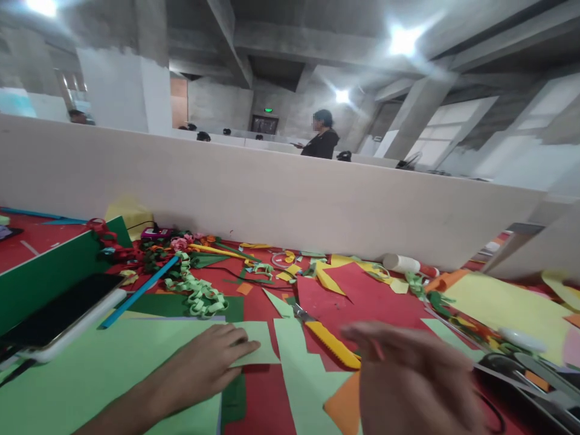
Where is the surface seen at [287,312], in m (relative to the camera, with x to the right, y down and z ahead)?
(-0.010, 0.280, 0.432)

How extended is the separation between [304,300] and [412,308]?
307mm

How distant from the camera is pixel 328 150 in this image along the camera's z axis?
2.004 meters

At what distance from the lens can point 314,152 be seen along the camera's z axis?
198.1 cm

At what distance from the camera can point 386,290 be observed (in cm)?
61.0

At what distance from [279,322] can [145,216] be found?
57.4 centimetres

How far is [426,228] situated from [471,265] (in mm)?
471

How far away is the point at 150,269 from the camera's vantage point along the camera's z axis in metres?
0.420

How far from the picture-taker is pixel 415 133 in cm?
434.8

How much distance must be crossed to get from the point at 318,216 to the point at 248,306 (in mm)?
399

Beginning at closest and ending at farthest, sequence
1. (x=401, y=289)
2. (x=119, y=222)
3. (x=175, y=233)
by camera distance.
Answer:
(x=119, y=222) → (x=175, y=233) → (x=401, y=289)

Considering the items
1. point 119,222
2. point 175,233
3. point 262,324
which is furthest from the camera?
point 175,233

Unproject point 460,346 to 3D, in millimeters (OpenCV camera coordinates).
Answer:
(368, 377, 491)

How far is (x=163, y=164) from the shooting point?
0.466 meters

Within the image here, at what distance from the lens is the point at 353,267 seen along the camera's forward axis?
671 mm

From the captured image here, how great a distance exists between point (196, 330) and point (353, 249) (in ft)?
1.857

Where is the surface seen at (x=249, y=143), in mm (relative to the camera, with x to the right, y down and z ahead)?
(-665, -1556, 2938)

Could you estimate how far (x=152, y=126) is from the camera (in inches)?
57.79

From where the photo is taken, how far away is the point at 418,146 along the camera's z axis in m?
4.618

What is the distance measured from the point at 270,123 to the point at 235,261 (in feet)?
20.201

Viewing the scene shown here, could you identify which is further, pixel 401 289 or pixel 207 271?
pixel 401 289

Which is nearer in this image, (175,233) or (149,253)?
(149,253)

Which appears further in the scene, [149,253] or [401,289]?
[401,289]
